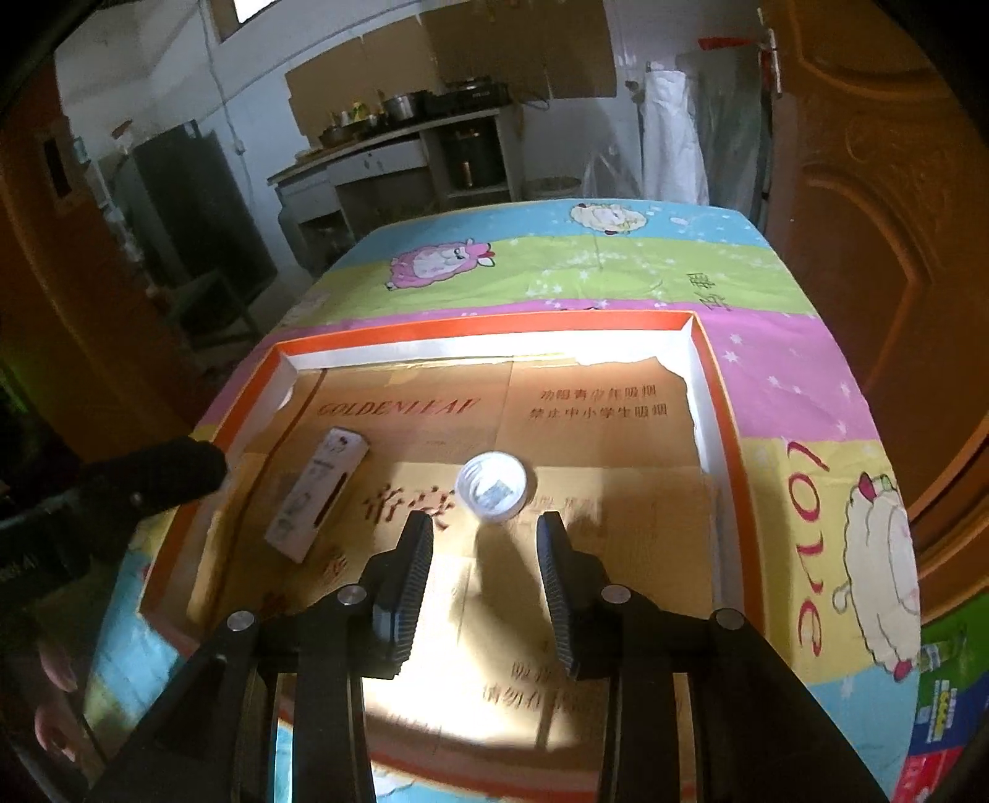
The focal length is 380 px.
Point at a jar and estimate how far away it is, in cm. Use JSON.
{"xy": [492, 485], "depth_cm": 16.4}
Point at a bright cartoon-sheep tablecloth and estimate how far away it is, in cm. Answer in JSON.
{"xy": [619, 260], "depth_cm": 30.5}
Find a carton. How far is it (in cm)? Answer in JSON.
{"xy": [319, 495], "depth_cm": 17.9}
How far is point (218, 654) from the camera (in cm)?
5.1
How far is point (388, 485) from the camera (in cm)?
18.9
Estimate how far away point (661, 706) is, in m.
0.04
